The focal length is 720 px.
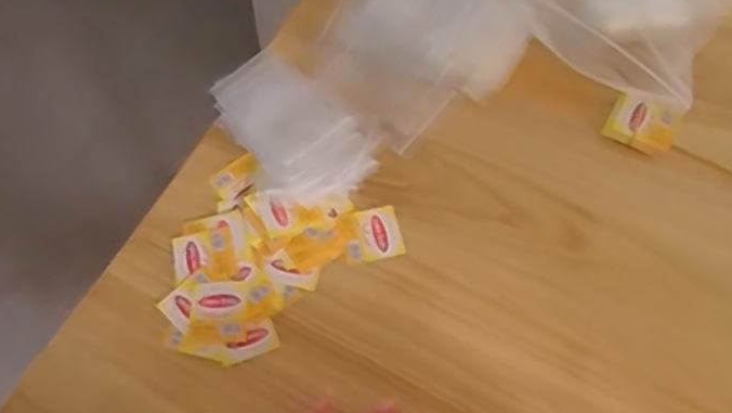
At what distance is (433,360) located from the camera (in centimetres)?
47.9

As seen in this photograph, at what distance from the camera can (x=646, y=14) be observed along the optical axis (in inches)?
21.89

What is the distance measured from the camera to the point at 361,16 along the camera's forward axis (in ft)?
1.906

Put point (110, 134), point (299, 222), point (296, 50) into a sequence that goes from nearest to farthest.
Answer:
point (299, 222) < point (296, 50) < point (110, 134)

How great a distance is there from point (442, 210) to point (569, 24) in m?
0.178

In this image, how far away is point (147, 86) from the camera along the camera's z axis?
1.384 metres

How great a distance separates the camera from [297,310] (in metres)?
0.492

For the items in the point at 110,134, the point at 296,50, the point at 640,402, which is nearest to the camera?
the point at 640,402

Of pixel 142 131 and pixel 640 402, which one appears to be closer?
pixel 640 402

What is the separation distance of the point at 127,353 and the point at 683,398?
364mm

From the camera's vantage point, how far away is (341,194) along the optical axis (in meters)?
0.527

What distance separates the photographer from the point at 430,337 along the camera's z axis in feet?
1.596

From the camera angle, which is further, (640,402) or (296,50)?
(296,50)

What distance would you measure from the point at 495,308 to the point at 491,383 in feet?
0.169

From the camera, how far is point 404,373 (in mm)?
474

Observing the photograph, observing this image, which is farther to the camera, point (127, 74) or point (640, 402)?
point (127, 74)

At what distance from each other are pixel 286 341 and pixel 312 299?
3.4cm

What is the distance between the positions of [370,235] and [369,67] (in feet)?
0.457

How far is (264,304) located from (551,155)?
0.240 metres

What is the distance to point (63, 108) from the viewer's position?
4.557 feet

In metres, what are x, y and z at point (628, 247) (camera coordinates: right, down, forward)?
(0.186, 0.029, 0.515)

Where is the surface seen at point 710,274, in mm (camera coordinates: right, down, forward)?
(238, 47, 504)

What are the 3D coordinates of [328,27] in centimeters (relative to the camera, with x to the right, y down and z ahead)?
(-3.1, -14.6, 58.5)
